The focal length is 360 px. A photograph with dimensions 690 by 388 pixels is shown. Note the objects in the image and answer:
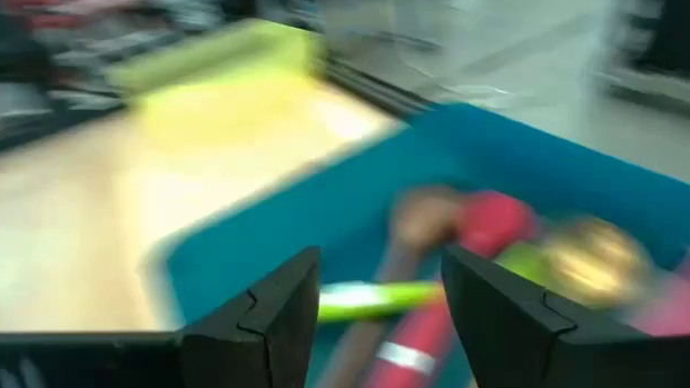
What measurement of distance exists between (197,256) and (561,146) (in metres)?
0.25

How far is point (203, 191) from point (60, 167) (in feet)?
0.83

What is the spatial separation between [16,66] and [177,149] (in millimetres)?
264

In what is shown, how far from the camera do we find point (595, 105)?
1922 mm

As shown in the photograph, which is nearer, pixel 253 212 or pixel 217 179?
pixel 253 212

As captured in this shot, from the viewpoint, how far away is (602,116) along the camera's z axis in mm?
1839

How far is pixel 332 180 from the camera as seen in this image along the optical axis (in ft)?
0.88

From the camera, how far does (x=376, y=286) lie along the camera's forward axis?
22.5 cm

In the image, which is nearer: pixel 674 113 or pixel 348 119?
pixel 348 119

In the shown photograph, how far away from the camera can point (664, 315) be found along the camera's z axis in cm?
15.1

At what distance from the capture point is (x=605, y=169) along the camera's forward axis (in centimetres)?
21.3

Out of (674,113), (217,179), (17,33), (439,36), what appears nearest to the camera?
(217,179)

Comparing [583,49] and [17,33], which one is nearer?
[17,33]

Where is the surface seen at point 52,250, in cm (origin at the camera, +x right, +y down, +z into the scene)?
(-27.9, 5.4, 33.9)

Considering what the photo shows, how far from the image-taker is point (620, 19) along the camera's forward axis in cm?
196.1

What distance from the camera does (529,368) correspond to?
0.208 feet

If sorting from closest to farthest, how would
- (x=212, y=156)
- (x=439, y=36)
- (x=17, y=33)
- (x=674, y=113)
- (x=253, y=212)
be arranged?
(x=253, y=212), (x=212, y=156), (x=17, y=33), (x=674, y=113), (x=439, y=36)

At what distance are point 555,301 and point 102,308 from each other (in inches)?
12.48

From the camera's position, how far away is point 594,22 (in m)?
2.81

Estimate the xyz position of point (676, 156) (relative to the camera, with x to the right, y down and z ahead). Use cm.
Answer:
(141.3, -16.1, 152.0)

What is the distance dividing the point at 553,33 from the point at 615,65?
1010 millimetres

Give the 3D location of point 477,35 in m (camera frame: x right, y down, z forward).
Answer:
(1.122, -1.344, 3.029)

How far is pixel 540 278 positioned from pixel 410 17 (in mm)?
3151
